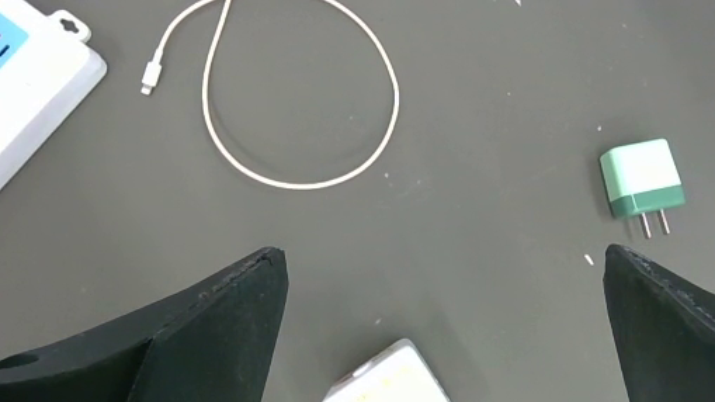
**If every pixel's x is replaced by image width minus x, does the power strip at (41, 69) then sit to the left or right of the green charger?
a) left b) right**
b

**If this photo were printed as a transparency, would the green charger appear on the left or right when viewed face-up?
a) left b) right**
b

**Which side of the photo is the power strip not on, left or right?
a) right b) left**
a

